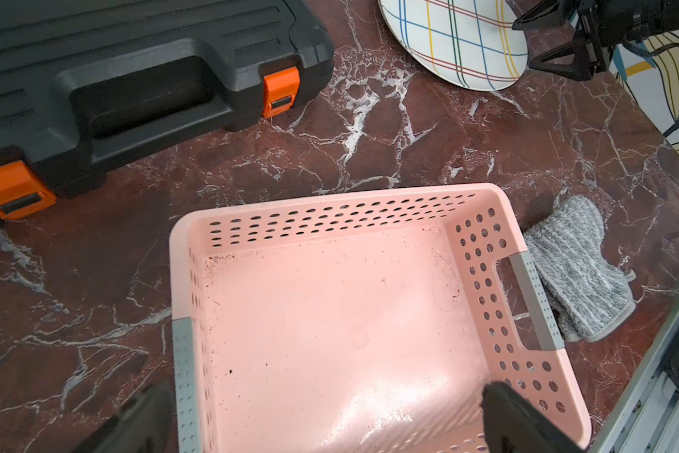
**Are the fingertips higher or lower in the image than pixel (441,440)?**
Higher.

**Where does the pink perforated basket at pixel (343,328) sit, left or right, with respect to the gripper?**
Right.

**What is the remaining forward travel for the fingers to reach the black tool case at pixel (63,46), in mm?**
209 millimeters.

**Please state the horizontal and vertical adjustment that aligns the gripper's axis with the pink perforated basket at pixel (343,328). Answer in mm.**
Right by 18 millimeters / down by 145 millimeters.

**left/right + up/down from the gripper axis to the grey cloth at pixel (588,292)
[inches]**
Right by 11.7 inches / down by 6.1 inches.

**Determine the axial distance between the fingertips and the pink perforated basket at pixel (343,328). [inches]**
6.6 inches.

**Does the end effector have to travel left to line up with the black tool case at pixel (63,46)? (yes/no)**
Yes.

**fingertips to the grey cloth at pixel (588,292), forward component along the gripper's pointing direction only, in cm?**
22.7 centimeters.

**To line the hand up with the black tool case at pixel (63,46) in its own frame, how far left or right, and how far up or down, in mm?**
Left by 198 millimeters / up by 81 millimeters.

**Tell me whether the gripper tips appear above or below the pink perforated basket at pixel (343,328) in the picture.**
Below.

